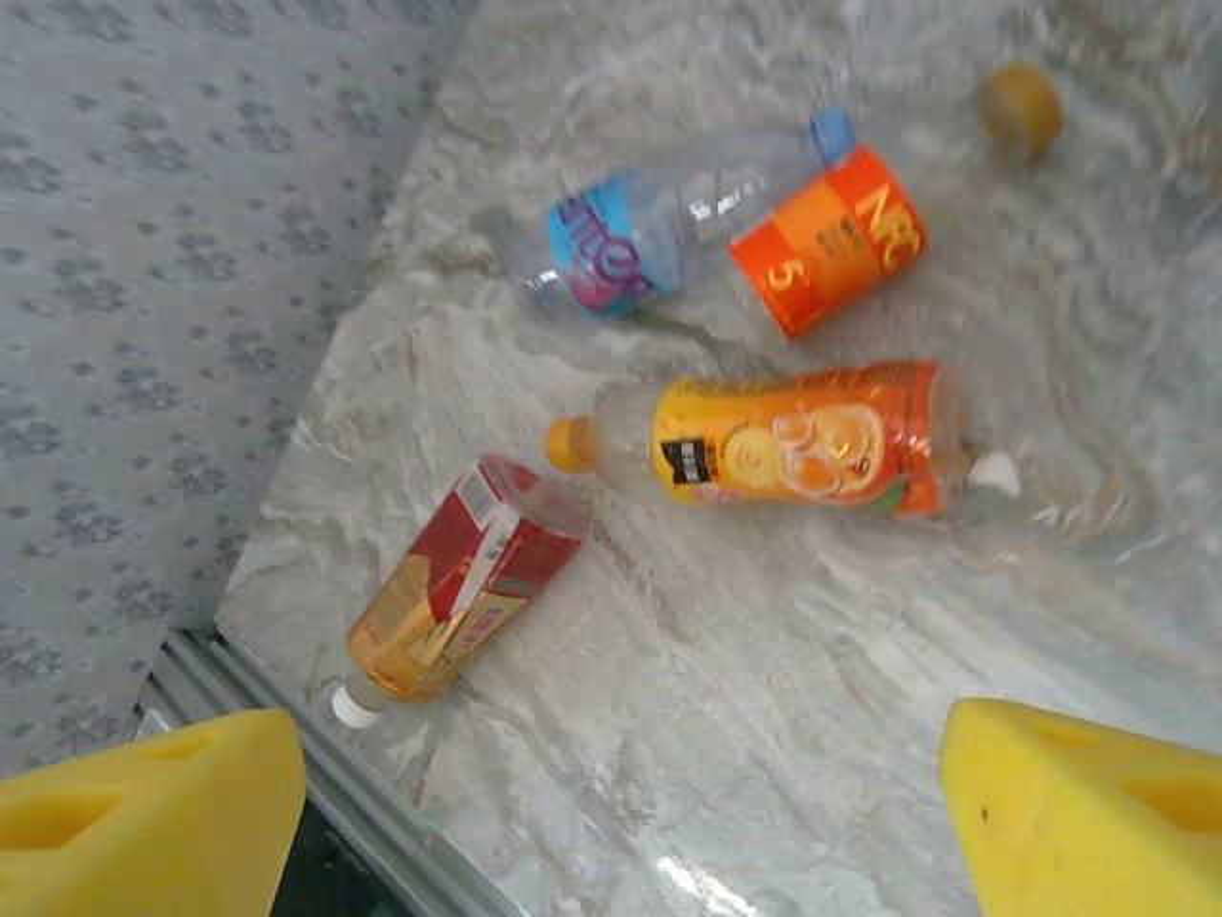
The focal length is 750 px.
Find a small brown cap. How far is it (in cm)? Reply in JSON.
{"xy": [1016, 106], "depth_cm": 31.8}
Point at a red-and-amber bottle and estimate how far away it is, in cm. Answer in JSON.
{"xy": [459, 583], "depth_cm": 39.1}
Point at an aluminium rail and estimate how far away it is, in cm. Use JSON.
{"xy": [352, 780], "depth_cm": 48.4}
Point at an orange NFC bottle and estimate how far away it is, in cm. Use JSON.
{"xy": [831, 241], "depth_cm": 32.9}
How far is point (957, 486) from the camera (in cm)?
31.3
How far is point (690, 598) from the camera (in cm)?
38.3
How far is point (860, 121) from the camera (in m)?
0.40
